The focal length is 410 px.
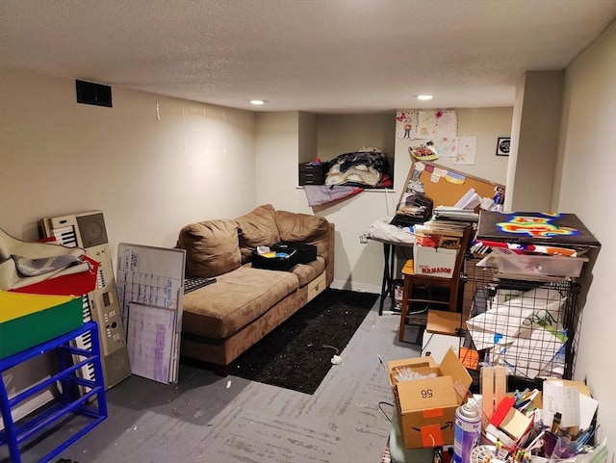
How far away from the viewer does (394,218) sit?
4242 millimetres

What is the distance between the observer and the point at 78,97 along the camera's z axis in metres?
2.68

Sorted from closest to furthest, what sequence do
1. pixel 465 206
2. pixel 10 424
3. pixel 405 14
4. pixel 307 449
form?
1. pixel 405 14
2. pixel 10 424
3. pixel 307 449
4. pixel 465 206

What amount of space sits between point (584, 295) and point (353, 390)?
5.37ft

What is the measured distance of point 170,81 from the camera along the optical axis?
8.92ft

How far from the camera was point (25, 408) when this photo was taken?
8.05 feet

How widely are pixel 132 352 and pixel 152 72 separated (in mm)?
1885

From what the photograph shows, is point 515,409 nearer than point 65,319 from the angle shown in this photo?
Yes

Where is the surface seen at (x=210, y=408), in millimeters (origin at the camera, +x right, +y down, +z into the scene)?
(-603, 1094, 2561)

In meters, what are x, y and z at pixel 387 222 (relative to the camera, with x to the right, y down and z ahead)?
(0.81, -0.09, 4.23)

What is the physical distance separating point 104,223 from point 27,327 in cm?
105

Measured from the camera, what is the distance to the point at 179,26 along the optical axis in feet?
4.99

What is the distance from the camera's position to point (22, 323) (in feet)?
6.21

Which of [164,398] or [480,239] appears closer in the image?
[480,239]

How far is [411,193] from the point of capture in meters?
4.45

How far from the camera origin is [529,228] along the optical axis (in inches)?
65.5

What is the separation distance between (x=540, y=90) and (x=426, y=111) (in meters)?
2.03

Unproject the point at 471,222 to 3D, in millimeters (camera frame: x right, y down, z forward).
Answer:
(1180, -63, 3000)

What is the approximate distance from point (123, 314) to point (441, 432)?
229cm

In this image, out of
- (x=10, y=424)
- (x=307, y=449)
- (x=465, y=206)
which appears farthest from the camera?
(x=465, y=206)

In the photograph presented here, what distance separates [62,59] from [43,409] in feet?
6.70

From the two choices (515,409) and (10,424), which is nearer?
(515,409)

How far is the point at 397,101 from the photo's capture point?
372 cm
